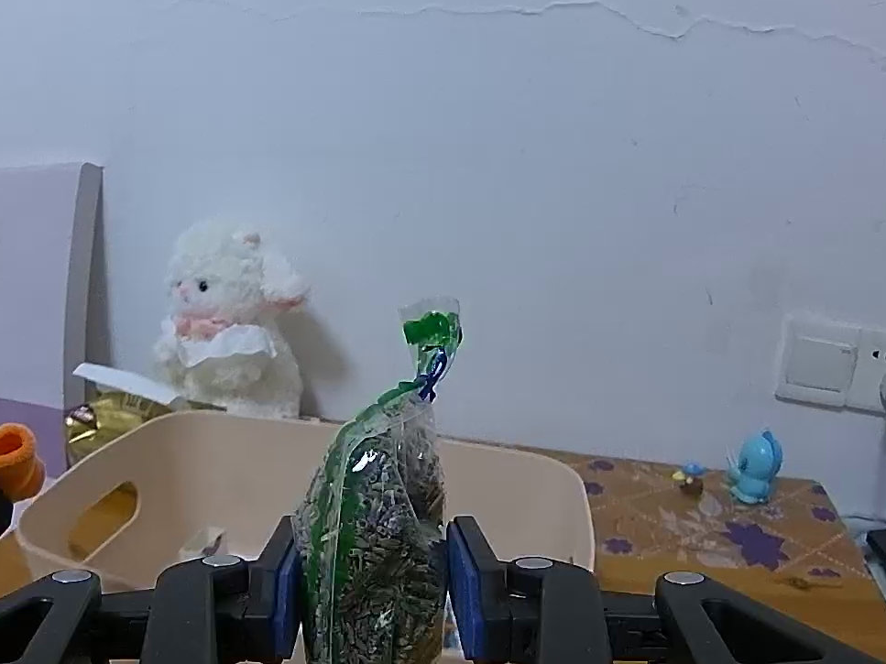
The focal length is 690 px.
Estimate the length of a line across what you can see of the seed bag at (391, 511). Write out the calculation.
Actual span ≈ 2.7 cm
Edges: (299, 506), (442, 514)
Span in pixels = √((442 − 299)² + (514 − 506)²) = 143 px
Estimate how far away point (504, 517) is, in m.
0.435
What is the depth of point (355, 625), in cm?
11.3
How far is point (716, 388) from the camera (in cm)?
64.4
